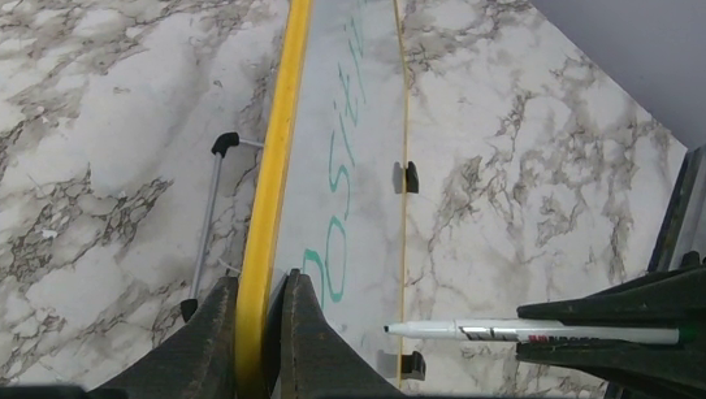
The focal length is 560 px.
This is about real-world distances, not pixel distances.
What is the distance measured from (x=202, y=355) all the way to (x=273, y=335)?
3.8 centimetres

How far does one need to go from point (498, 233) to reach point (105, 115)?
1.150ft

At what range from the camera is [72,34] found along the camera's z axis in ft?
1.344

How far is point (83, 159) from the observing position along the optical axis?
36.9cm

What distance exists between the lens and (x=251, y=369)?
0.381ft

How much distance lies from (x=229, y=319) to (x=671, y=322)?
0.676 ft

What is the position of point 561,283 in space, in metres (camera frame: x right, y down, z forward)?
(0.189, 0.078, 0.537)

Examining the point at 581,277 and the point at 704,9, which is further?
the point at 704,9

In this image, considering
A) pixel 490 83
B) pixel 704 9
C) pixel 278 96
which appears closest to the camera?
pixel 278 96

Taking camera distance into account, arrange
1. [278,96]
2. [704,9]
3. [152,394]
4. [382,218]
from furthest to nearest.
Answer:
[704,9] → [382,218] → [278,96] → [152,394]

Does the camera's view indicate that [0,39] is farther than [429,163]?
No

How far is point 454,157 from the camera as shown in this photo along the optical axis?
1.797ft

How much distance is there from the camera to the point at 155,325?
34.2 centimetres

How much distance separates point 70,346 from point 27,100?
17.6 cm

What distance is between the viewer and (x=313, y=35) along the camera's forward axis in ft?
0.583

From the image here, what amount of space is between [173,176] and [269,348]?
0.981ft

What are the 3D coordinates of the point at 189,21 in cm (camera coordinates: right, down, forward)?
(-14.0, -15.2, 47.0)

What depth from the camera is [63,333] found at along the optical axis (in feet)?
1.028

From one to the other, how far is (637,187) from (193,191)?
51.2 centimetres

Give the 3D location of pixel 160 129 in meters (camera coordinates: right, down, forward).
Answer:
(-0.144, -0.053, 0.409)

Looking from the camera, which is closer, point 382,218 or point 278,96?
point 278,96

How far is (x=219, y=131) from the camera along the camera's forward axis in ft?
1.422

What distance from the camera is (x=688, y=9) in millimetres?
709
